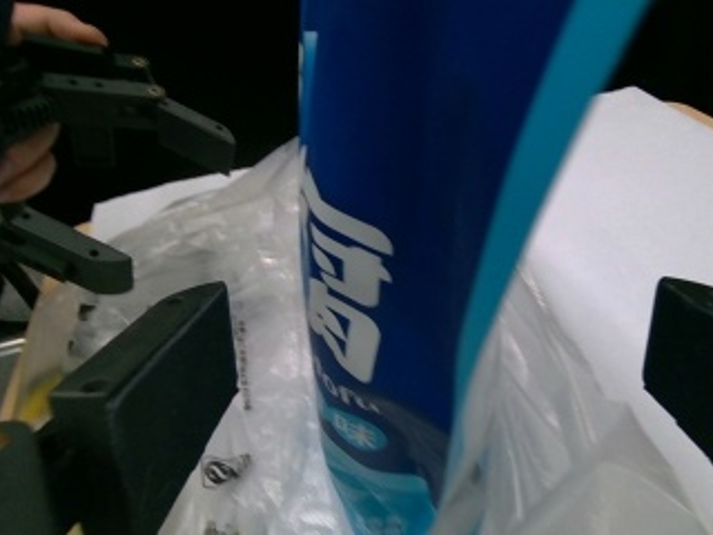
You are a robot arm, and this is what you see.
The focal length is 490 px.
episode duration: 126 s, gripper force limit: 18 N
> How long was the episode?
The episode lasted 126 s.
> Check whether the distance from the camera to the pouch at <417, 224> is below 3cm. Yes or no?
No
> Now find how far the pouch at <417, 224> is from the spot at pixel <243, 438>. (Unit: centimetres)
18.6cm
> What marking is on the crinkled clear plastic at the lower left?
It has a small dark printed logo and a line of tiny dark text.
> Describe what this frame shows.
A blue package with pale lettering stands partly in a clear plastic bag, with black gripper jaws at the sides and a hand by another black gripper at the upper left.
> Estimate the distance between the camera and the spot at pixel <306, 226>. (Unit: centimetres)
8.3cm
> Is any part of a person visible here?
Yes, some fingers are visible at the upper left.
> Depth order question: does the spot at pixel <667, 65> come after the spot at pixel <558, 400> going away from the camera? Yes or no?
Yes
